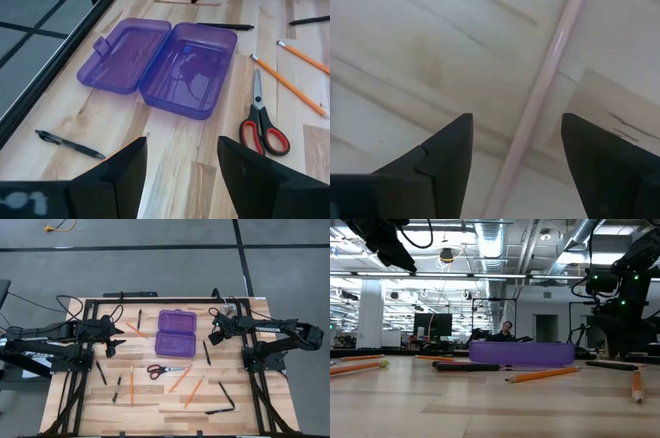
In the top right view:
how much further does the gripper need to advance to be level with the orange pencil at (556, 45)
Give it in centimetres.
~2.7 cm
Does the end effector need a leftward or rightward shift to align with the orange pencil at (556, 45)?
right
